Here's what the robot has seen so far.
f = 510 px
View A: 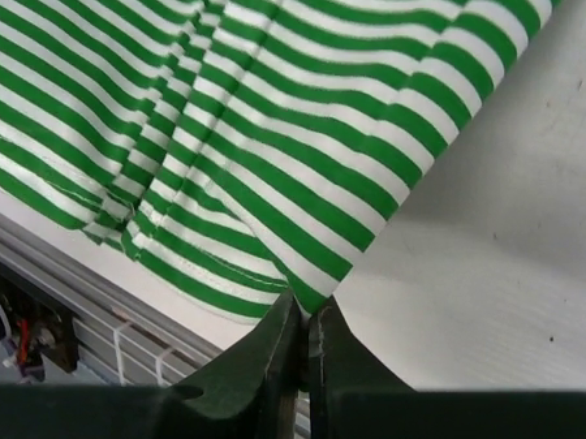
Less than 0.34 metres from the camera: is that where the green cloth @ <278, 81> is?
yes

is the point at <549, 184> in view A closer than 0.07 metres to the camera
no

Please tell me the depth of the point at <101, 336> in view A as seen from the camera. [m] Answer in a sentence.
The depth of the point at <101, 336> in view A is 0.415 metres.

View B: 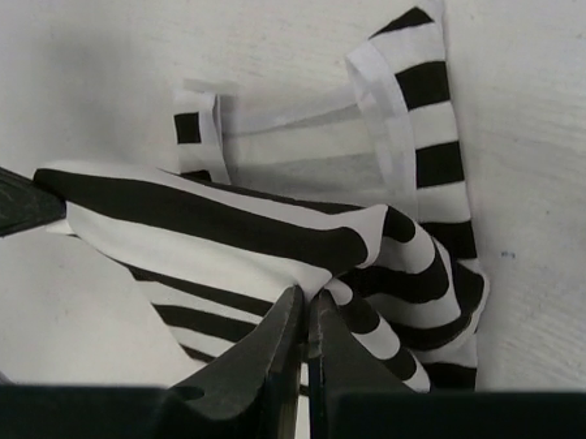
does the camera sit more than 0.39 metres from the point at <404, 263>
no

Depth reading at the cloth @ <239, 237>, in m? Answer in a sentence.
Along the camera's viewing axis, the cloth @ <239, 237> is 0.178 metres out.

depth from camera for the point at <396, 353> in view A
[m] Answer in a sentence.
The point at <396, 353> in view A appears at a camera distance of 0.229 metres.

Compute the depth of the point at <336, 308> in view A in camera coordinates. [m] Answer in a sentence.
From the look of it, the point at <336, 308> in view A is 0.123 metres from the camera.

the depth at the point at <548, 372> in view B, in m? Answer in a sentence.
The camera depth at the point at <548, 372> in view B is 0.235 metres.

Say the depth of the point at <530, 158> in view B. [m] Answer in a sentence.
The depth of the point at <530, 158> in view B is 0.234 metres.

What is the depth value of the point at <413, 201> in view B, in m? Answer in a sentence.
The distance between the lens and the point at <413, 201> in view B is 0.269 metres.

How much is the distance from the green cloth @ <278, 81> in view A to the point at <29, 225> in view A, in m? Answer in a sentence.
The estimated distance from the point at <29, 225> in view A to the green cloth @ <278, 81> in view A is 0.340 metres.

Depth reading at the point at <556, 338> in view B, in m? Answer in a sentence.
The point at <556, 338> in view B has a depth from the camera of 0.232 metres.

